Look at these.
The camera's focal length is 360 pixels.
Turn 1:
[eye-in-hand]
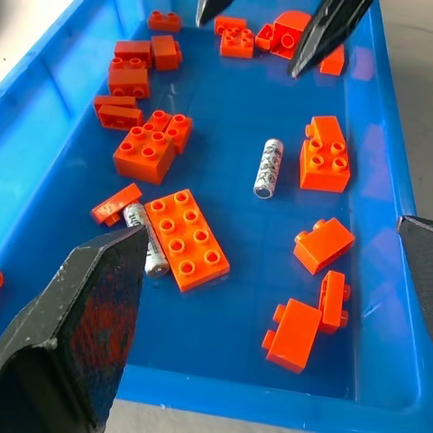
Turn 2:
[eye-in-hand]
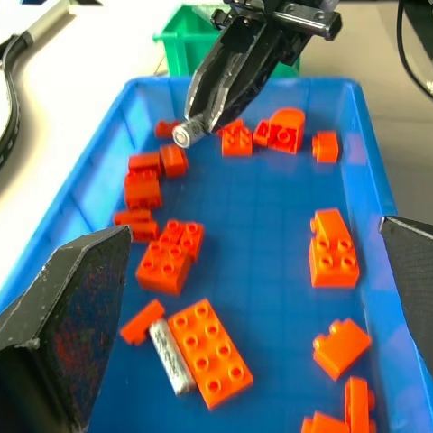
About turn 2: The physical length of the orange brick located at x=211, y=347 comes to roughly 6.2 centimetres.
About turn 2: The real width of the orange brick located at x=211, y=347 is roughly 3.0 centimetres.
